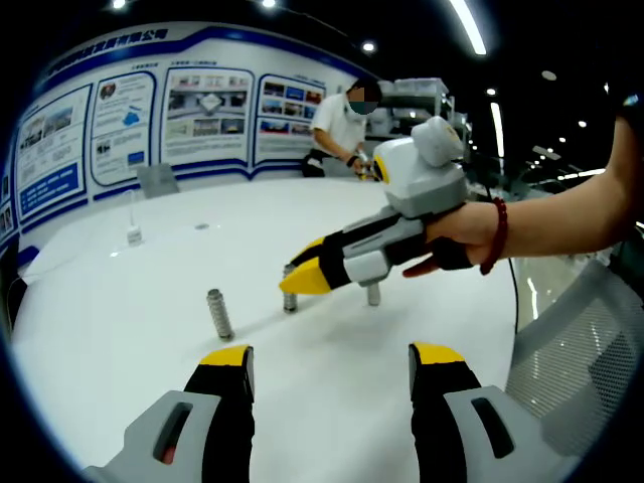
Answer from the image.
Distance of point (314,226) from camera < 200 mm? no
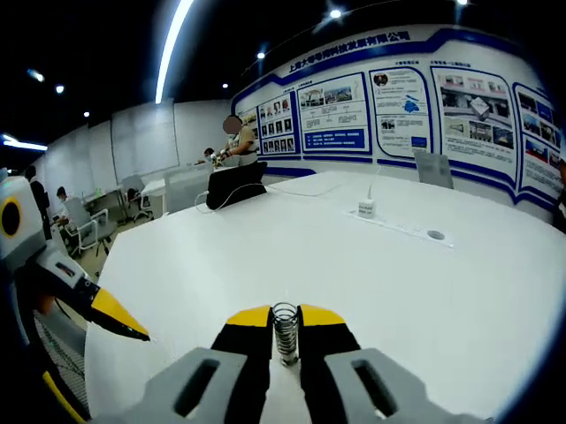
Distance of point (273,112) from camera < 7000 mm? yes
